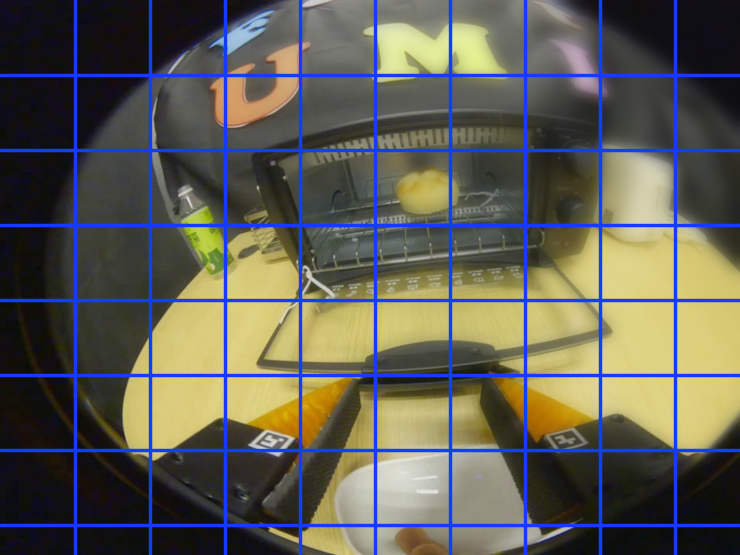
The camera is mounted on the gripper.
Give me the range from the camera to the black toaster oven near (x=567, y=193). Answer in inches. 6.3 in
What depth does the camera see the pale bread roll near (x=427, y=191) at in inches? 8.8 in
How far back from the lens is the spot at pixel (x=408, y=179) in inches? 9.3 in
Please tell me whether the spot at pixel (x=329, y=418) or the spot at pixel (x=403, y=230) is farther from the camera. The spot at pixel (x=403, y=230)
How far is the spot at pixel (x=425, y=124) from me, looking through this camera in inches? 5.9 in
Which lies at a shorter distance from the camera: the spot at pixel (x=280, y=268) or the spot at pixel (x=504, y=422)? The spot at pixel (x=504, y=422)
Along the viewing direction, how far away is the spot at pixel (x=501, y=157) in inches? 9.3 in
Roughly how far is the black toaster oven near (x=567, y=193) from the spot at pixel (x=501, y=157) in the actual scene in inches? 4.3 in
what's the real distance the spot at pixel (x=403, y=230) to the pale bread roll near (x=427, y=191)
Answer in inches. 2.8 in
